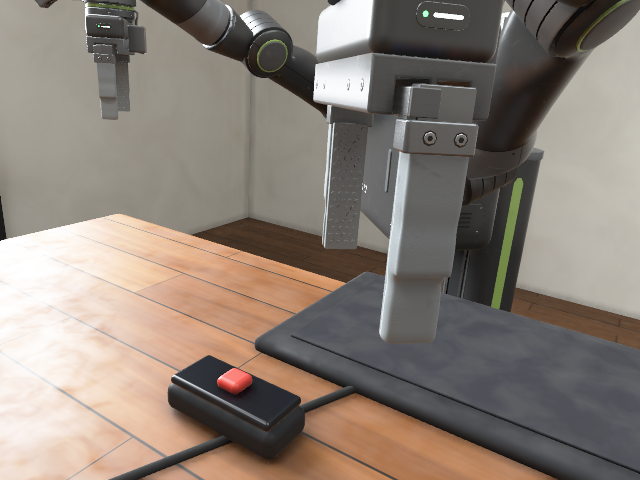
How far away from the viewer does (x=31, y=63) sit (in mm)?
2170

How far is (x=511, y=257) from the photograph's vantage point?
1018mm

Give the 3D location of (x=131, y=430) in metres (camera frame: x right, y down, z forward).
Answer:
(-0.144, 0.145, 0.389)

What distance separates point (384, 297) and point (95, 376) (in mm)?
353

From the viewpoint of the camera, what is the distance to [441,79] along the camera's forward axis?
0.179 m

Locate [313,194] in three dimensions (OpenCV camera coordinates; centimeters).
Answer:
(-4.2, -29.3, 327.9)

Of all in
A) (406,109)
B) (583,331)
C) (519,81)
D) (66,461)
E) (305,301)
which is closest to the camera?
(406,109)

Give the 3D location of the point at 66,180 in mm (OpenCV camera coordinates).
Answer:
(-1203, -282, 2421)

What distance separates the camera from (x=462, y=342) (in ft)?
1.691

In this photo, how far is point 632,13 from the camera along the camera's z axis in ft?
1.344

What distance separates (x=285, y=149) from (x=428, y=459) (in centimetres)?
304.6

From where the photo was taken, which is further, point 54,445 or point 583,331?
point 583,331

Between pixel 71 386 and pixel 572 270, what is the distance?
8.408 ft

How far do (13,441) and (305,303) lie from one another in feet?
1.070

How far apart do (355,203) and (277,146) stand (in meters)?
3.112

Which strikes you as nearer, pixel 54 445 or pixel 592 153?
pixel 54 445

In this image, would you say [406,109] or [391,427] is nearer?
[406,109]

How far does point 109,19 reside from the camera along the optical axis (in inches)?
26.22

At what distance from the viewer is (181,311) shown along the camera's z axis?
576 millimetres

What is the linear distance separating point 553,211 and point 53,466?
2.564 meters

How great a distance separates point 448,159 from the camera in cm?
17.2

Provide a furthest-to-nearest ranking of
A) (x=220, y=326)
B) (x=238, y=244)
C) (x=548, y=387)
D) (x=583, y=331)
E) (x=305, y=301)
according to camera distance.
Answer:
(x=238, y=244), (x=583, y=331), (x=305, y=301), (x=220, y=326), (x=548, y=387)

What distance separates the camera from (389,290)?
0.191 metres
